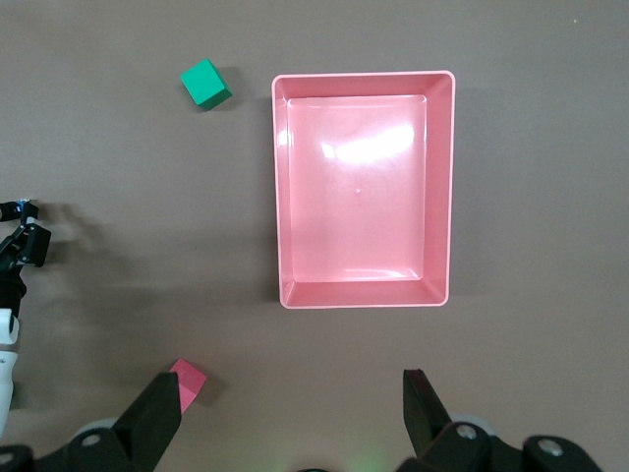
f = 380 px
Please determine whether pixel <424, 436> is closer to the camera than pixel <550, 303>. Return a boolean. -> True
camera to the pink bin distance pls
Roughly is fine. -> 50 cm.
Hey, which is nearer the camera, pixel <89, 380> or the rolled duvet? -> Not found.
Determine the distance from pixel <28, 293> to pixel <73, 102>. Roughly is fine. -> 34 cm.
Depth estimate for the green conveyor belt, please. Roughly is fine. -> Can't see any green conveyor belt.
